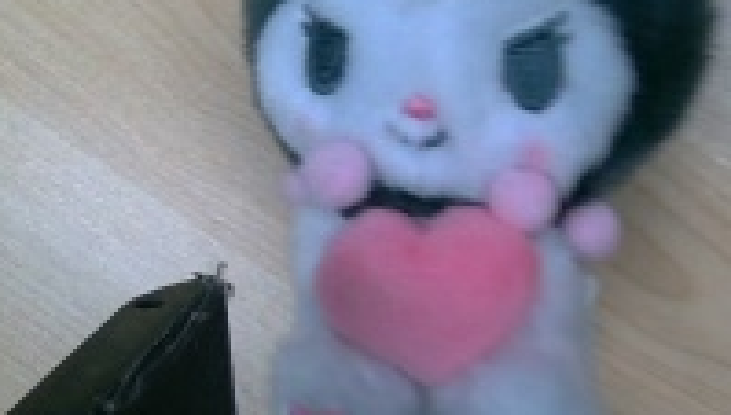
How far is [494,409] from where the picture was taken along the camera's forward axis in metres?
0.107

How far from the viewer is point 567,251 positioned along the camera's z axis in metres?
0.113

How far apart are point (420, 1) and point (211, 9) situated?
69 millimetres

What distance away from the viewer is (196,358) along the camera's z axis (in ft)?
0.297

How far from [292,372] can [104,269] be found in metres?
0.087

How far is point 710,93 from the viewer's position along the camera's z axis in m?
0.151

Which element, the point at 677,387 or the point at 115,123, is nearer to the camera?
the point at 677,387

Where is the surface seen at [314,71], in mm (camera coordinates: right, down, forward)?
(-7, -20, 121)

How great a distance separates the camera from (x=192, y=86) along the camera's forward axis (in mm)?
170

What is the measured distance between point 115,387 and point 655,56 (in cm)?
8.4

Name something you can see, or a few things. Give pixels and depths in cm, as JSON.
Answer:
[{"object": "small plush toy", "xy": [457, 167], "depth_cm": 11.5}]

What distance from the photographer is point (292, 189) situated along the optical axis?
10.7 cm

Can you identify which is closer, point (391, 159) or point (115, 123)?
point (391, 159)

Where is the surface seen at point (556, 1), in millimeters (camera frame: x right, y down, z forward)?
(26, -28, 110)

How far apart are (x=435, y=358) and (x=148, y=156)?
0.088 metres

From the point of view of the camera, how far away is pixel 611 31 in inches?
4.34

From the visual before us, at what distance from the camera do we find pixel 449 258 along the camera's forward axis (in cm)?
10.9

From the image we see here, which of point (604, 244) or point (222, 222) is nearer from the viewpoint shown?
point (604, 244)
